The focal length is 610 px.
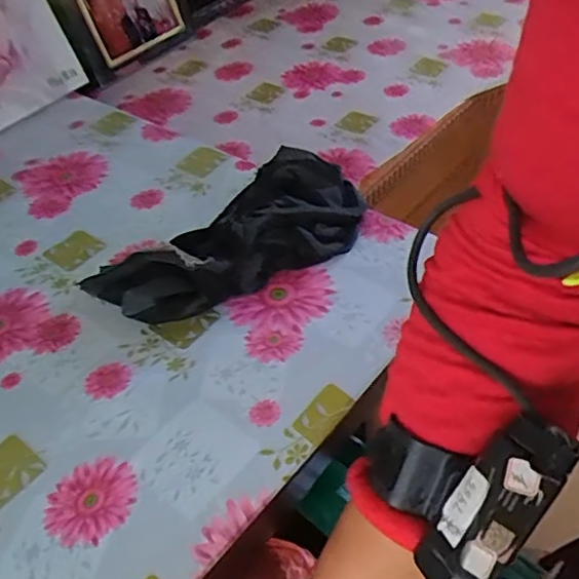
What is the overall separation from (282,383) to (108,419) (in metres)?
0.112

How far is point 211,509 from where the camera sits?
1.117 feet

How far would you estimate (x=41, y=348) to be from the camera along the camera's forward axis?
435 mm

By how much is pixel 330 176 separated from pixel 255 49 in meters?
0.408

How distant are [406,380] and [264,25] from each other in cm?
74.6

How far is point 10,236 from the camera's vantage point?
52.3cm

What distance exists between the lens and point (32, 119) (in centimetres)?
66.8

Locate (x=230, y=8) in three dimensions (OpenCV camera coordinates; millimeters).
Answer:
(-91, -431, 943)

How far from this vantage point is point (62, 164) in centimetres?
59.5

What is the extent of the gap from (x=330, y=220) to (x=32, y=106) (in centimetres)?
40.1

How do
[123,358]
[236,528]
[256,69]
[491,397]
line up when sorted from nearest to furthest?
1. [491,397]
2. [236,528]
3. [123,358]
4. [256,69]

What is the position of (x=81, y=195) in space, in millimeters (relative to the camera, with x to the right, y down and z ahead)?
(-189, -85, 559)

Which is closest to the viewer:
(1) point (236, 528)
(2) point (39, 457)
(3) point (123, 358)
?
(1) point (236, 528)

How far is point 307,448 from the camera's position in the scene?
365 mm

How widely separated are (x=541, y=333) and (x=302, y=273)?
217mm

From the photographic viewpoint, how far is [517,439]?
255 mm

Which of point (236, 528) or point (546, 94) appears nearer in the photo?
point (546, 94)

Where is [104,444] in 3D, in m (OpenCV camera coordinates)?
(-0.113, 0.094, 0.373)

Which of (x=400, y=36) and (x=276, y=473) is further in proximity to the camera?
(x=400, y=36)

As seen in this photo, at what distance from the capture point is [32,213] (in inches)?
21.53

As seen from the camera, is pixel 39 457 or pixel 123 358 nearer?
pixel 39 457

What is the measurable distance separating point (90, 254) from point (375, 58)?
49.0 centimetres

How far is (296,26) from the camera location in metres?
0.894
